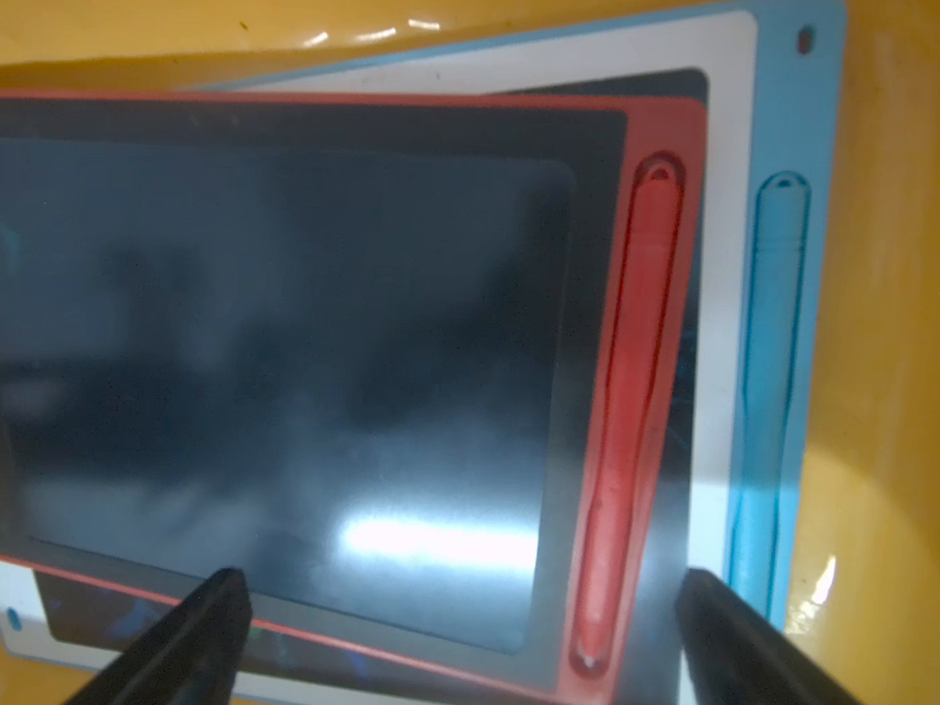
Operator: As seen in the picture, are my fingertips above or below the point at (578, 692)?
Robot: Above.
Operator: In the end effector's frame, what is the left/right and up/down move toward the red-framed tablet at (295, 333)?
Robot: 4.5 cm to the left, 3.6 cm up.
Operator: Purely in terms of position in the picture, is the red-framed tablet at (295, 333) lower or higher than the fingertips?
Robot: Higher.
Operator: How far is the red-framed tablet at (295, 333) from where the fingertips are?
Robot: Around 7.1 cm.
